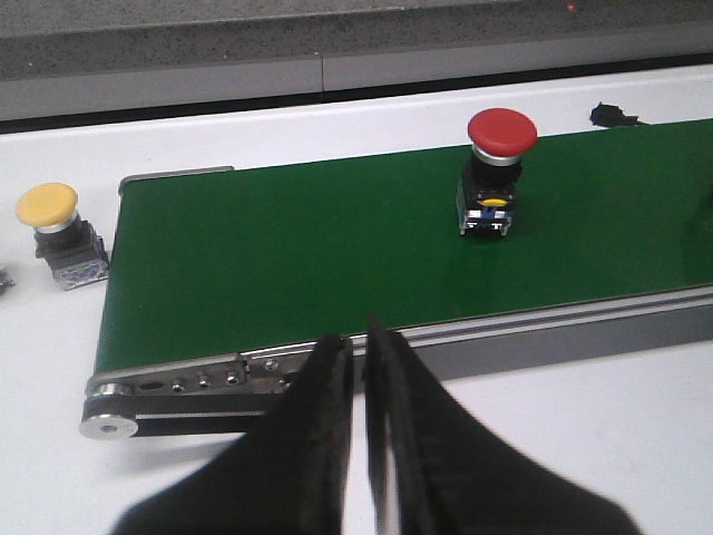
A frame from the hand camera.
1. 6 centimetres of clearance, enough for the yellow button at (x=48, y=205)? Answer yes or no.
yes
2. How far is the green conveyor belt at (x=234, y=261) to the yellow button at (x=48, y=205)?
13.5 centimetres
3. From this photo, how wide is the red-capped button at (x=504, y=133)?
3.6 centimetres
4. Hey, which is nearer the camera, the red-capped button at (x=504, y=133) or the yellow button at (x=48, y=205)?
the red-capped button
